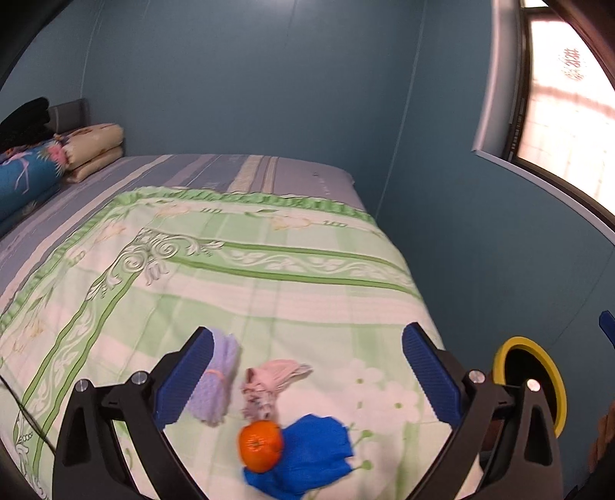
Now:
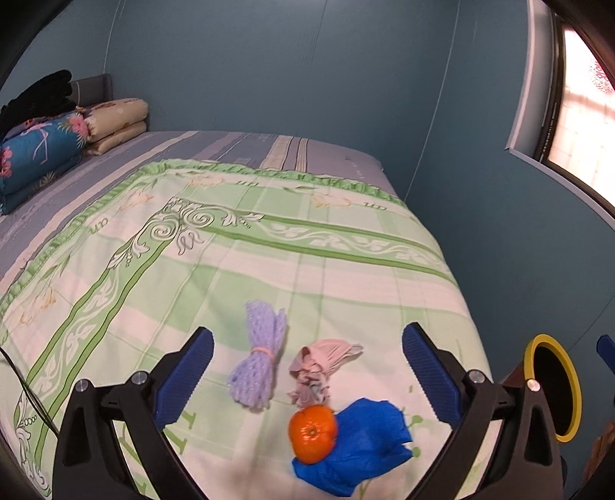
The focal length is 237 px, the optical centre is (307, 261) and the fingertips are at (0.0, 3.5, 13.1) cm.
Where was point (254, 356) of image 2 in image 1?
[206, 377]
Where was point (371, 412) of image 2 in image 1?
[314, 427]
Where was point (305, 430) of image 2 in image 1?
[250, 442]
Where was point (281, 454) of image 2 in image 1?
[234, 463]
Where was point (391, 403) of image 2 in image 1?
[335, 419]
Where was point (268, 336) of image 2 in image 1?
[219, 359]
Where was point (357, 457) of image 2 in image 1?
[300, 468]
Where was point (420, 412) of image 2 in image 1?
[370, 427]
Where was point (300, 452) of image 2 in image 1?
[247, 462]
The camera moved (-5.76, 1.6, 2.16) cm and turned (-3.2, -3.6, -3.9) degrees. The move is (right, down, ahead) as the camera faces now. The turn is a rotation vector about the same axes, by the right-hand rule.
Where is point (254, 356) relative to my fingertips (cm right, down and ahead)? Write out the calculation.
In image 1: (206, 377)
Lens distortion: too large to triangulate
Estimated depth ~ 23.3 cm
Right of the camera ~ -5.6 cm
Down from the camera ~ 10.0 cm
Offset = (right, down, depth) - fingertips = (-5.6, 10.0, 23.3) - (0.0, 3.5, 13.1) = (-5.6, 6.5, 10.2) cm
Between the fingers? no
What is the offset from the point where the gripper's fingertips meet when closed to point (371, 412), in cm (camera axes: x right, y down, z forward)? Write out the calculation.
In image 1: (314, 427)
Lens distortion: too large to triangulate
Estimated depth ~ 20.6 cm
Right of the camera ~ 6.7 cm
Down from the camera ~ 15.8 cm
Offset = (right, down, depth) - fingertips = (6.7, 15.8, 20.6) - (0.0, 3.5, 13.1) = (6.7, 12.3, 7.5) cm
Between the fingers? no
